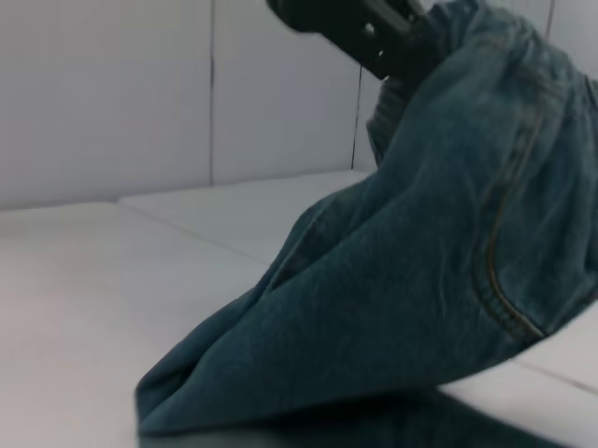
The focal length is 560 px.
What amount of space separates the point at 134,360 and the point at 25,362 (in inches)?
2.93

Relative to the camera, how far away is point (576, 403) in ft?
1.240

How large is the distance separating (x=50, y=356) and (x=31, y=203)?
0.423 m

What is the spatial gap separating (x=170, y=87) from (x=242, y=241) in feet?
0.981

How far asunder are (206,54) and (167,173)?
193 millimetres

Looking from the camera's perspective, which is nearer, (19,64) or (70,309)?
(70,309)

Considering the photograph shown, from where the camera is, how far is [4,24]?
27.11 inches

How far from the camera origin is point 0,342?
0.430 meters

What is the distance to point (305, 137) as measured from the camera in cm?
107.6

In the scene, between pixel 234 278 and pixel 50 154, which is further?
pixel 50 154

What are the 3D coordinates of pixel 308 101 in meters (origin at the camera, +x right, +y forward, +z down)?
(0.007, 1.052, -0.231)

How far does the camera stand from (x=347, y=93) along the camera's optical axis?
1.114 metres

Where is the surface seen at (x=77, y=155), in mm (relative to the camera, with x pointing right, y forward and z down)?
(-317, 794, -97)

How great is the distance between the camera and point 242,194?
0.956 meters

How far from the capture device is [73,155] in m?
0.790

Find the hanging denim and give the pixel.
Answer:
(410, 279)

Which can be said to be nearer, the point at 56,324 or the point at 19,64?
the point at 56,324

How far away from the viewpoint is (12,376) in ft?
1.264
